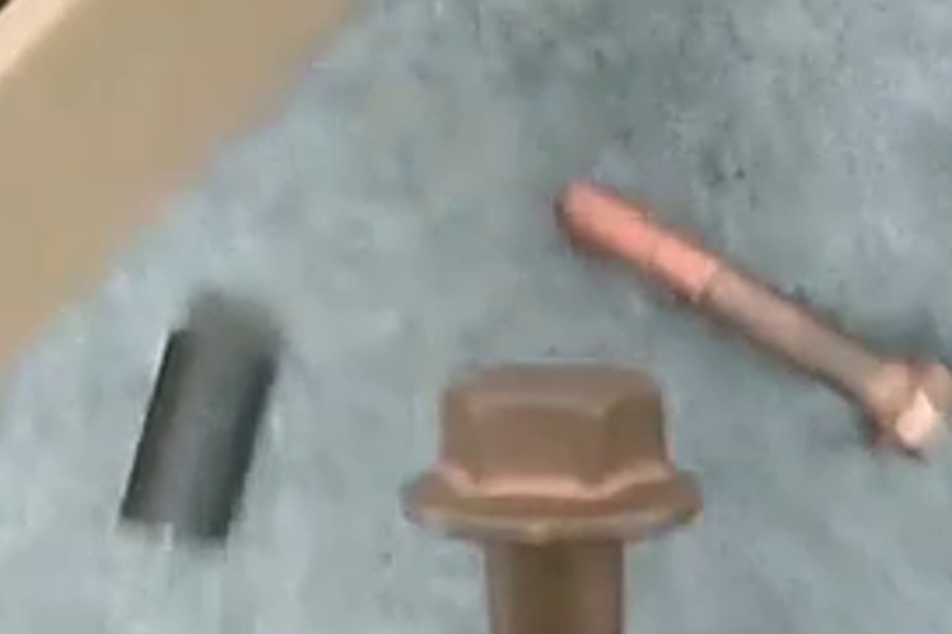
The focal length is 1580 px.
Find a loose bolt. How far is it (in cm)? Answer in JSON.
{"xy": [754, 317], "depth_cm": 25.9}
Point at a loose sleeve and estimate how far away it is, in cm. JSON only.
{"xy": [204, 415], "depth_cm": 25.7}
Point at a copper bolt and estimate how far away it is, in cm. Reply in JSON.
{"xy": [554, 625], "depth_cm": 11.8}
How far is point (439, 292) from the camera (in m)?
0.272
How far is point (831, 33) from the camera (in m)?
0.270
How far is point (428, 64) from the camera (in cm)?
27.3
